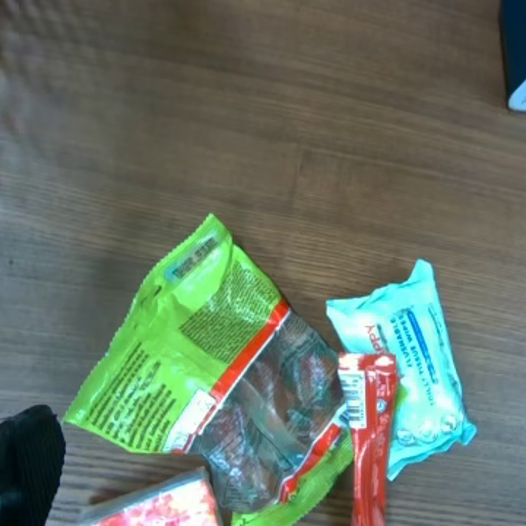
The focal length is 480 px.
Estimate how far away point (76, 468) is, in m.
0.281
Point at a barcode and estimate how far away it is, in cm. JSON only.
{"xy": [349, 377], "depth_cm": 28.0}
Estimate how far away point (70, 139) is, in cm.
30.7
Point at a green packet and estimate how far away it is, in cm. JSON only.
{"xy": [214, 385], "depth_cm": 26.4}
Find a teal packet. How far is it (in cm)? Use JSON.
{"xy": [389, 322], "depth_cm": 30.4}
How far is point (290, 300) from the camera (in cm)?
32.2
